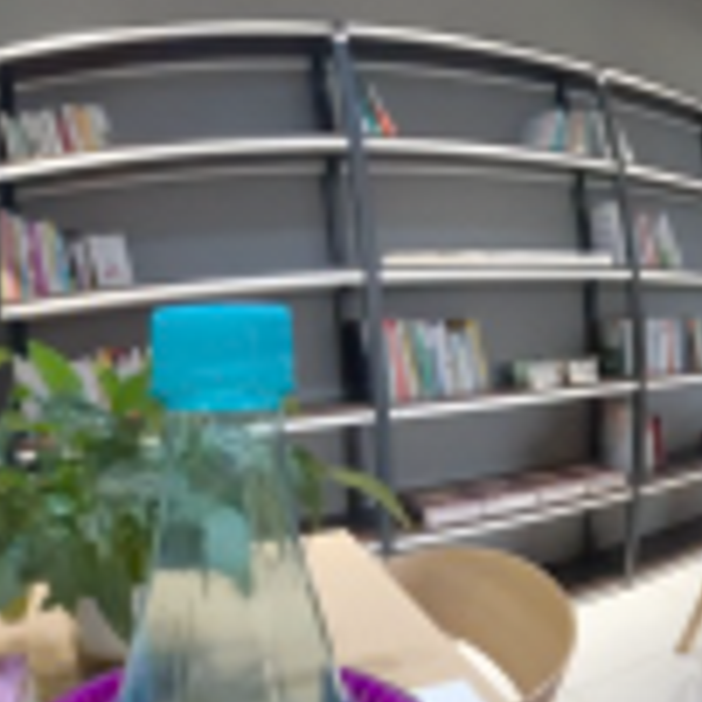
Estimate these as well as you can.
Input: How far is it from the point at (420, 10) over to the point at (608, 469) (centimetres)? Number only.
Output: 195.5
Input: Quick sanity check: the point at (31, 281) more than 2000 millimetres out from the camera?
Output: No.
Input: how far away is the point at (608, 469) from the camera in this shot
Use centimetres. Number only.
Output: 224.8
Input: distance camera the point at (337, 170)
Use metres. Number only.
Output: 2.030
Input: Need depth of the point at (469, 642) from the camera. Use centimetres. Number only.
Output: 84.4
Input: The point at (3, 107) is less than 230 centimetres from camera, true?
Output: Yes.
